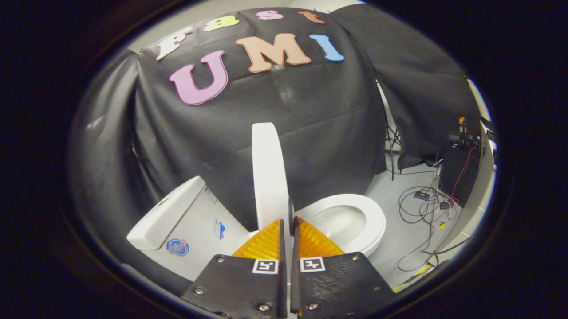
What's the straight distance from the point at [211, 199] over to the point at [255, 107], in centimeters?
51.3 centimeters or so.
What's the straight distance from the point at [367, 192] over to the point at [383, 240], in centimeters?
54.5 centimeters or so.
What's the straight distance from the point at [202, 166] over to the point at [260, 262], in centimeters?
72.7 centimeters or so.
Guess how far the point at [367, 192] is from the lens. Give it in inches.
Around 41.4 inches.
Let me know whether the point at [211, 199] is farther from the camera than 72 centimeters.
No
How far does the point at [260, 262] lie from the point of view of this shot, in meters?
I'd say 0.064 meters.
